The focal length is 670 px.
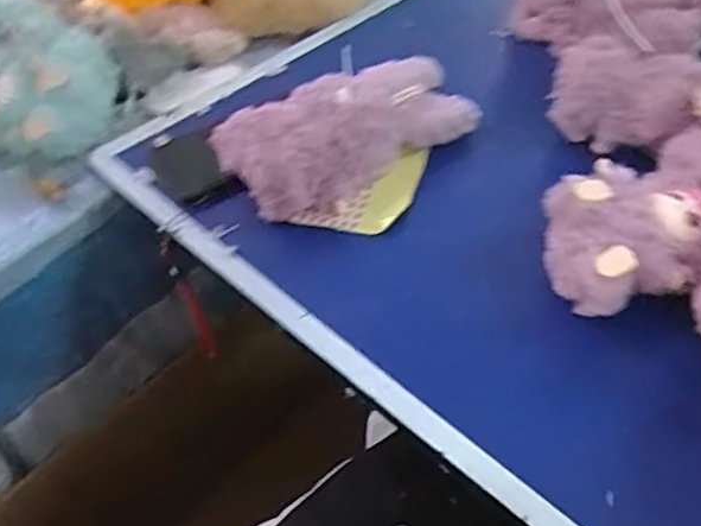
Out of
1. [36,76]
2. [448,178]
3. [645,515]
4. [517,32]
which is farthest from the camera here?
[517,32]

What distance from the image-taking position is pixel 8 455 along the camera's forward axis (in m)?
0.71

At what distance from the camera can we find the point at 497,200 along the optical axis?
593mm

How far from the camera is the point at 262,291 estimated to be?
0.52 metres

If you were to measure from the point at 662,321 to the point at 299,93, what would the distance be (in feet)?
1.15

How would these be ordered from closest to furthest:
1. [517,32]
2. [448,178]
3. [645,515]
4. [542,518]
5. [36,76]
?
[542,518]
[645,515]
[448,178]
[36,76]
[517,32]

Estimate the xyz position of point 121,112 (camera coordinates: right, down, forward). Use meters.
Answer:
(-0.230, -0.153, 0.726)

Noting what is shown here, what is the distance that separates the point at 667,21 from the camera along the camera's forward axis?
55.9 centimetres

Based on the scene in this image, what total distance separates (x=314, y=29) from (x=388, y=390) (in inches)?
18.08

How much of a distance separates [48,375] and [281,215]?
0.964 feet

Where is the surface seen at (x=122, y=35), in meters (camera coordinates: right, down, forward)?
(-0.225, -0.228, 0.719)

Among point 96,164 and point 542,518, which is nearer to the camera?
point 542,518

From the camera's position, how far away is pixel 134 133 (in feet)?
2.15

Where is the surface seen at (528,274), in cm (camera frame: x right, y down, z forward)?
(14.5, 1.0, 52.8)

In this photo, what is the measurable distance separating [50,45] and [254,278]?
0.33 metres

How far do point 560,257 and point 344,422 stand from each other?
0.54 m

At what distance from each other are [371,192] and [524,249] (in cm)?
14.2

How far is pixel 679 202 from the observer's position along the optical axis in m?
0.46

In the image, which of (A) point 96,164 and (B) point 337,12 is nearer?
(A) point 96,164

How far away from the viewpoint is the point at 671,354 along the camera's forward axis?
0.45 metres

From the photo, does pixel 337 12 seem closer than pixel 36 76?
No

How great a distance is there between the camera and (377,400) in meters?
0.45

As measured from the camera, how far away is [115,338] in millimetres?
715
